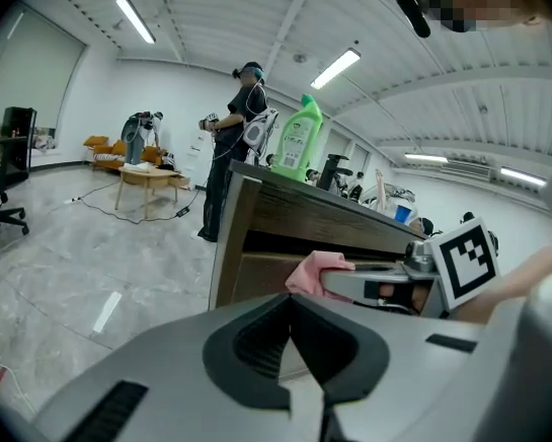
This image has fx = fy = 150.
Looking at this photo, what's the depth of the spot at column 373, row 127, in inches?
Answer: 123.9 inches
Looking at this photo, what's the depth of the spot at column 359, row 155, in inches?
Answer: 161.6 inches
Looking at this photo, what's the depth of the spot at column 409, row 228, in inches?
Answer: 10.7 inches
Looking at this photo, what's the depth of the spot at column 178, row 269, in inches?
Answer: 37.3 inches
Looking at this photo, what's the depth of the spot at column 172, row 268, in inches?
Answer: 36.7 inches
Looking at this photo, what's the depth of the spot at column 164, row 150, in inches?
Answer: 104.5 inches
